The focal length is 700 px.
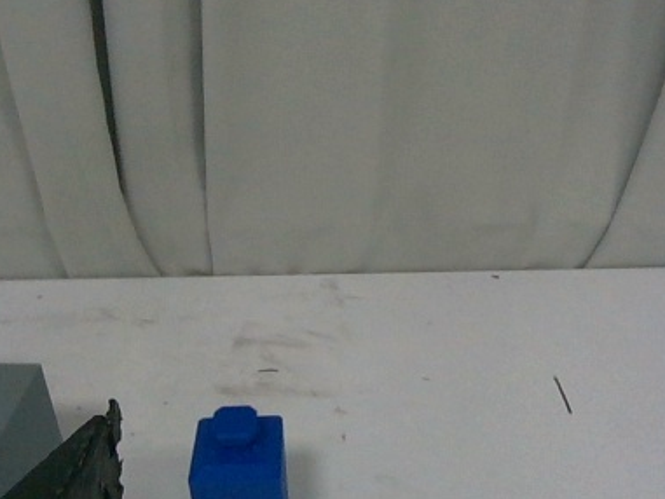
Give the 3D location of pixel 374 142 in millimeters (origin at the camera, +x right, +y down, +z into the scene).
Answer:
(32, -83, 543)

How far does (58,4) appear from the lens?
0.451 meters

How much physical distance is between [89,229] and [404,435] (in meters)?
0.309

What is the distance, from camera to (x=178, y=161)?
53.9 cm

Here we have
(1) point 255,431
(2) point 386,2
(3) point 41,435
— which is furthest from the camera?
(2) point 386,2

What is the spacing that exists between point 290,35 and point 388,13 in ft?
0.229

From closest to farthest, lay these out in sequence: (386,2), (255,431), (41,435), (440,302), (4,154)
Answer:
(255,431), (41,435), (386,2), (4,154), (440,302)

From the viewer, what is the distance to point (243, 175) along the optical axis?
0.551 meters

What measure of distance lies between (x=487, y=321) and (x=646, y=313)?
0.450 feet

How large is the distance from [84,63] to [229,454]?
296 millimetres

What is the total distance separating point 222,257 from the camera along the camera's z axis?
1.998ft

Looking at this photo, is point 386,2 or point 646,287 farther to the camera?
point 646,287

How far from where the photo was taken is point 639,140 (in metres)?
0.562

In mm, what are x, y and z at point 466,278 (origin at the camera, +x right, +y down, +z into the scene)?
(120, 26, 626)

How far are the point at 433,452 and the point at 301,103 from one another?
265 millimetres

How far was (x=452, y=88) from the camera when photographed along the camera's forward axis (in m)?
0.522

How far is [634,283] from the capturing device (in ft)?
2.036

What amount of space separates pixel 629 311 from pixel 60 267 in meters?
0.491

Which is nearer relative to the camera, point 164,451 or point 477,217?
point 164,451

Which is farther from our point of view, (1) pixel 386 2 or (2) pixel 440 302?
(2) pixel 440 302

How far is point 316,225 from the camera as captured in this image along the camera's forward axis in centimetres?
59.1

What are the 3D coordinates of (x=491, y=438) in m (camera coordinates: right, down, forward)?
(0.104, 0.124, 0.455)

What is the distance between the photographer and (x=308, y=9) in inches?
18.84
